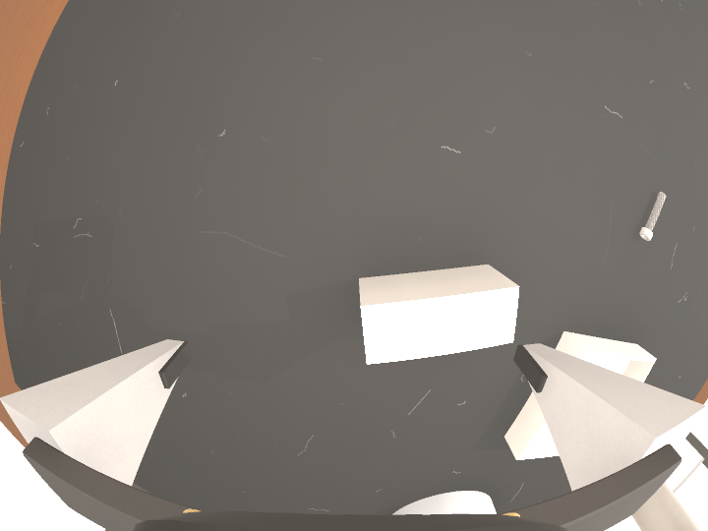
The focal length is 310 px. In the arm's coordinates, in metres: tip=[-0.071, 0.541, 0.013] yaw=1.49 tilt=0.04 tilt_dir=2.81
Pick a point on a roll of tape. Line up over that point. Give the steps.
Roll of tape: at (451, 504)
Where the gripper would land: (352, 289)
Error right in the picture ≈ 0.079 m
Error up in the picture ≈ -0.180 m
Picture right, in the arm's axes = (cos(yaw), sin(yaw)) = (cos(1.49), sin(1.49)) = (0.081, 0.997)
Picture up, in the arm's axes = (-sin(yaw), cos(yaw)) = (-0.997, 0.081)
Move = error right × picture right + error up × picture up = 0.079 × (0.081, 0.997) + (-0.180) × (-0.997, 0.081) = (0.186, 0.064) m
Target = tip + move = (-0.071, 0.541) + (0.186, 0.064) = (0.115, 0.605) m
Length of the move = √(0.186² + 0.064²) = 0.197 m
Lined up to begin with (within 0.02 m)? 0.197 ≥ 0.02, so no
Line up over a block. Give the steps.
Block: at (437, 313)
Where the gripper would land: (352, 289)
Error right in the picture ≈ 0.032 m
Error up in the picture ≈ 0.003 m
Picture right, in the arm's axes = (cos(yaw), sin(yaw)) = (cos(1.49), sin(1.49)) = (0.081, 0.997)
Picture up, in the arm's axes = (-sin(yaw), cos(yaw)) = (-0.997, 0.081)
Move = error right × picture right + error up × picture up = 0.032 × (0.081, 0.997) + 0.003 × (-0.997, 0.081) = (0.000, 0.032) m
Target = tip + move = (-0.071, 0.541) + (0.000, 0.032) = (-0.071, 0.573) m
Length of the move = √(0.000² + 0.032²) = 0.032 m
Lined up to begin with (within 0.02 m)? 0.032 ≥ 0.02, so no
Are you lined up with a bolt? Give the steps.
Bolt: at (652, 218)
Where the gripper would land: (352, 289)
Error right in the picture ≈ 0.188 m
Error up in the picture ≈ 0.045 m
Picture right, in the arm's axes = (cos(yaw), sin(yaw)) = (cos(1.49), sin(1.49)) = (0.081, 0.997)
Picture up, in the arm's axes = (-sin(yaw), cos(yaw)) = (-0.997, 0.081)
Move = error right × picture right + error up × picture up = 0.188 × (0.081, 0.997) + 0.045 × (-0.997, 0.081) = (-0.030, 0.191) m
Target = tip + move = (-0.071, 0.541) + (-0.030, 0.191) = (-0.101, 0.732) m
Length of the move = √((-0.030)² + 0.191²) = 0.193 m
Lined up (within 0.02 m)? 0.193 ≥ 0.02, so no
